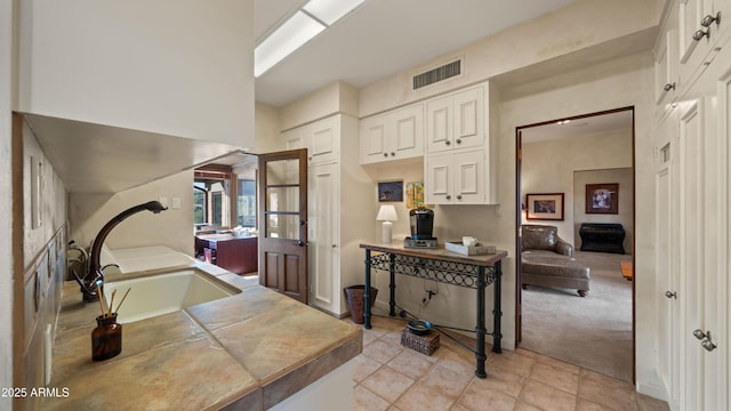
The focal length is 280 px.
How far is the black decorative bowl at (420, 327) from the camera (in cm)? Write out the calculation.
Edge pixels: (406, 326), (431, 328)
Actual size ≈ 24.0 cm
Apparent size = √((431 − 406)² + (328 − 326)²) = 25 px
Depth = focal length × actual size / apparent size = 280 × 24.0 / 25 = 268.8 cm
